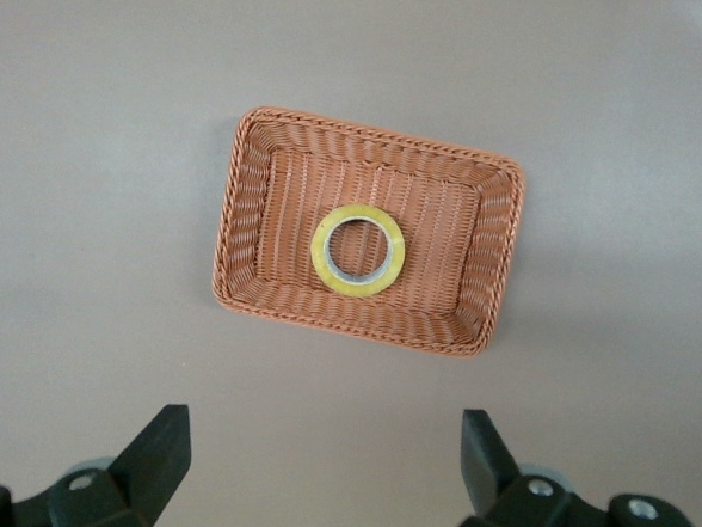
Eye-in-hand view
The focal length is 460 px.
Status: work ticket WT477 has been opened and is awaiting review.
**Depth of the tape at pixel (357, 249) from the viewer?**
Roughly 61.0 centimeters.

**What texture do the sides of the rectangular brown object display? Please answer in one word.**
Woven

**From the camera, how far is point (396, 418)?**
Roughly 63.7 centimeters.

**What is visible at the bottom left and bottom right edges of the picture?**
Black gripper fingers

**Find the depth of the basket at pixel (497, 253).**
Roughly 55.3 centimeters.

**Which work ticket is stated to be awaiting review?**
The work ticket awaiting review is WT477.

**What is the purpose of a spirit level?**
A spirit level is used to check whether a surface is perfectly horizontal or vertical.

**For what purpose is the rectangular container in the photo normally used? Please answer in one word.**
Storage

